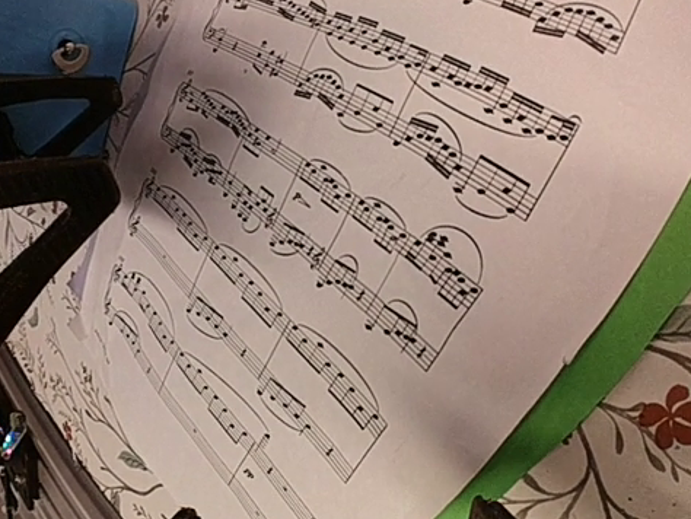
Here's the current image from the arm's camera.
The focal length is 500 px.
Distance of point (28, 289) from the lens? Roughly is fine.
Roughly 5 in from the viewpoint.

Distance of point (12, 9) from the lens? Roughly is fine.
Roughly 7 in from the viewpoint.

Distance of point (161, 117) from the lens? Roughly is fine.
Roughly 8 in from the viewpoint.

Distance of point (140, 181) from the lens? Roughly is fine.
Roughly 9 in from the viewpoint.

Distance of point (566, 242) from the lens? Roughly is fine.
Roughly 4 in from the viewpoint.

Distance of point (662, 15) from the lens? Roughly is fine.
Roughly 4 in from the viewpoint.

